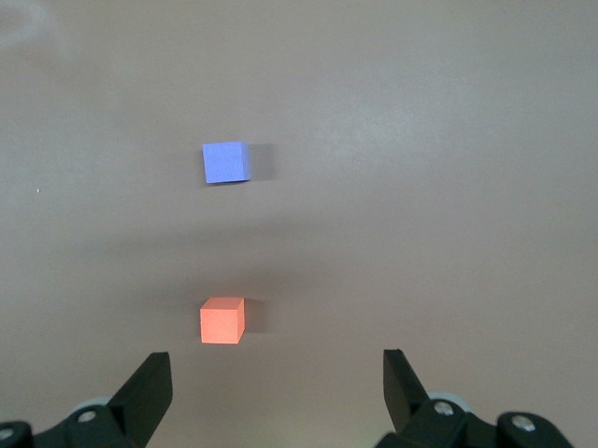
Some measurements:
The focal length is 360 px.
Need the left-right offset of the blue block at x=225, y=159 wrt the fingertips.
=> 4.0 inches to the left or so.
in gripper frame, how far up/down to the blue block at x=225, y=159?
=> It's 4.5 inches up.
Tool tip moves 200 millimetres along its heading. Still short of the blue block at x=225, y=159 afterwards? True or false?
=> True.
